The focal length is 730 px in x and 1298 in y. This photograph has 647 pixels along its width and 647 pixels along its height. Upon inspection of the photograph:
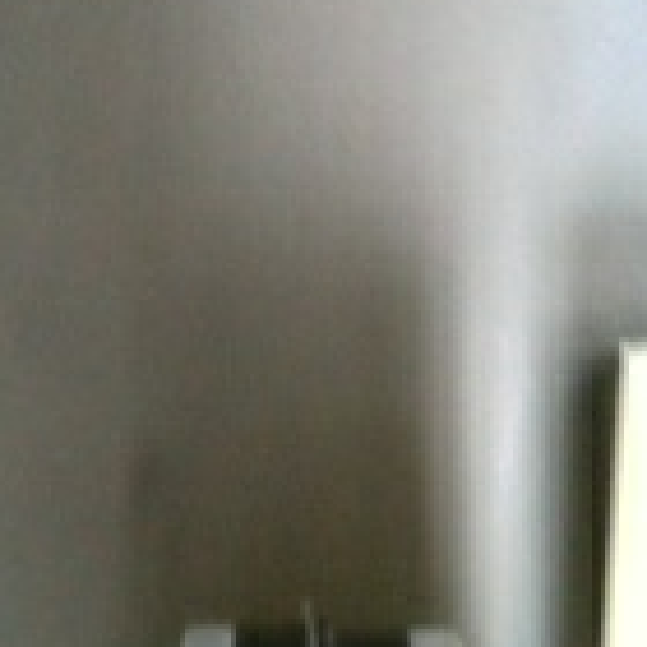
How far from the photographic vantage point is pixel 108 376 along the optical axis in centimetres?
12.5

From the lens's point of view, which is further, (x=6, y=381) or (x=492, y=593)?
(x=492, y=593)

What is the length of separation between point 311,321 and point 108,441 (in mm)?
38

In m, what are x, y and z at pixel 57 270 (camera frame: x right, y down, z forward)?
(-0.045, -0.005, 0.120)

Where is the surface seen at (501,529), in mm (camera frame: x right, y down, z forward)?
(34, 22, 142)

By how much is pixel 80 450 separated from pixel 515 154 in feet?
0.265

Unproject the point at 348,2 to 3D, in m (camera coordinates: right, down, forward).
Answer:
(0.004, -0.029, 0.117)

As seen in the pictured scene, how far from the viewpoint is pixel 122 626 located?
5.33 inches

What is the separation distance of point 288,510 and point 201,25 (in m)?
0.052

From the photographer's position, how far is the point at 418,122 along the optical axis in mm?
123

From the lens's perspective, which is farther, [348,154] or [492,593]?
[492,593]

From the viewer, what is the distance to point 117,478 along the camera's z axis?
0.424ft

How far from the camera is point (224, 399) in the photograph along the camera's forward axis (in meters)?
0.129

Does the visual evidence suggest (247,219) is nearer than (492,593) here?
Yes

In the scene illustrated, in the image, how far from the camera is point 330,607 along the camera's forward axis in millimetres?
141

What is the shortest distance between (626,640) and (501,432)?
0.117 feet

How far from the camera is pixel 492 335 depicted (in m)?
0.134

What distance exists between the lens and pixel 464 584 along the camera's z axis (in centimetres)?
14.4

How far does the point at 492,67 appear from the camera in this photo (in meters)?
0.123

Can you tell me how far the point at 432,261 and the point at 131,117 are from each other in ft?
0.174
